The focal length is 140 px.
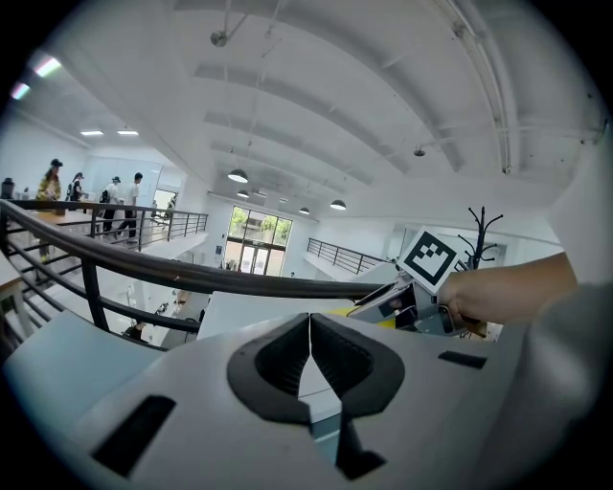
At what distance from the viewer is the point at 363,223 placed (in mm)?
5176

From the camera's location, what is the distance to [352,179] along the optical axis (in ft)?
15.111

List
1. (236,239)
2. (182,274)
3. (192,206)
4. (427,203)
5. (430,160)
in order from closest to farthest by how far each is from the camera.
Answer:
(182,274)
(430,160)
(427,203)
(192,206)
(236,239)

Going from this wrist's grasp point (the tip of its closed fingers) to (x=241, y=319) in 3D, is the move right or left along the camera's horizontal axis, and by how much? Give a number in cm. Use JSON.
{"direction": "left", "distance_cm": 14.5}

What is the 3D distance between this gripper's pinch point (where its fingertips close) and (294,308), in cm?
28.0

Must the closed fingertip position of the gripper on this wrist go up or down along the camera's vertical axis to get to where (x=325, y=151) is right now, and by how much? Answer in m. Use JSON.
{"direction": "up", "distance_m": 2.717}

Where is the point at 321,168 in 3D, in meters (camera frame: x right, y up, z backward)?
(0.418, 2.480, -4.454)

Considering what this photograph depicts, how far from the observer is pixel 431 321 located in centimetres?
14.9

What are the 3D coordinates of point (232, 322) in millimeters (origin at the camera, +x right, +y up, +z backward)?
(-149, -153, -243)

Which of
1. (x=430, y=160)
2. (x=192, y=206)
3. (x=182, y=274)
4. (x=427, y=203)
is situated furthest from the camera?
(x=192, y=206)

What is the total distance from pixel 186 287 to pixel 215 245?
22.630 ft

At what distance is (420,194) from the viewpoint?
349.8cm

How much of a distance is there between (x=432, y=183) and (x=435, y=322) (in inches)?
192.08

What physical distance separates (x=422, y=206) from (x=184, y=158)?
6734mm

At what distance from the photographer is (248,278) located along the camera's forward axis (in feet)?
1.542

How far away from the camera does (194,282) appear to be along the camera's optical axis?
38.0cm

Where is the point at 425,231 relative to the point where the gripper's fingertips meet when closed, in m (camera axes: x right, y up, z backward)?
(0.136, 0.069, -0.040)

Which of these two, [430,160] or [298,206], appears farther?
[298,206]

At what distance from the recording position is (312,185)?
17.934 ft

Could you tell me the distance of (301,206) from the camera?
6.707m

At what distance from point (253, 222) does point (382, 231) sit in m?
5.587

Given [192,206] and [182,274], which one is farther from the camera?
[192,206]

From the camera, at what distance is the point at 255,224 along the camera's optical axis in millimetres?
6680

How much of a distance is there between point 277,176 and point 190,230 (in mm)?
3843

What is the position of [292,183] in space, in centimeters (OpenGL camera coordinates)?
(-65.3, 247.4, -561.5)

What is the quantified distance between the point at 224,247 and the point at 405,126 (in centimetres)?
755.6

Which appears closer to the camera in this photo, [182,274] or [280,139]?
[182,274]
